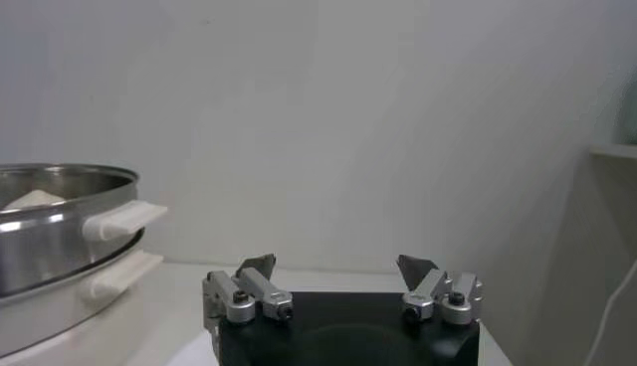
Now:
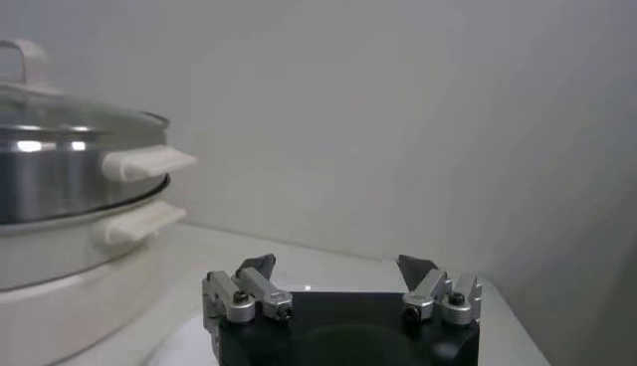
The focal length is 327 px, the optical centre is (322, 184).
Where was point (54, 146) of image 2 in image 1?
[34, 222]
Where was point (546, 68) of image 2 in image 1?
[472, 86]
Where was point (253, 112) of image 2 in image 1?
[216, 149]
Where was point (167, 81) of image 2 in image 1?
[130, 127]
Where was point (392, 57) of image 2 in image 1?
[338, 88]
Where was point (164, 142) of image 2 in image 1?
[136, 197]
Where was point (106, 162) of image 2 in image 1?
[86, 227]
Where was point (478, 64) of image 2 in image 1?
[414, 87]
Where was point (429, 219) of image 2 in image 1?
[390, 228]
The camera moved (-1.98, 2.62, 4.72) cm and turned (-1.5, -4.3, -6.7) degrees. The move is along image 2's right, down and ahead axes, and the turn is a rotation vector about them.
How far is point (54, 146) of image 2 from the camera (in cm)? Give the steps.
In image 1: (34, 222)
Lens distortion: small
Without the rotation = (34, 222) rotated by (1.5, 4.3, 6.7) degrees = (73, 181)
Shift in y = 181 − 146 = 35 px
Pixels from centre = 181 − 184 = -3 px
Depth = (focal length × move down − pixels from centre × move ahead) ÷ shift = (327 × 2.62 − (-3) × 4.72) ÷ 35 = (856.74 − (-14.16)) ÷ 35 = 870.9 ÷ 35 = 24.9 cm
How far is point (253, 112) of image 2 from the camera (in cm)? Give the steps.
In image 1: (216, 149)
Lens distortion: small
Without the rotation = (216, 149) rotated by (1.5, 4.3, 6.7) degrees = (247, 131)
Shift in y = 131 − 112 = 19 px
Pixels from centre = 131 − 184 = -53 px
Depth = (focal length × move down − pixels from centre × move ahead) ÷ shift = (327 × 2.62 − (-53) × 4.72) ÷ 19 = (856.74 − (-250.16)) ÷ 19 = 1106.9 ÷ 19 = 58.3 cm
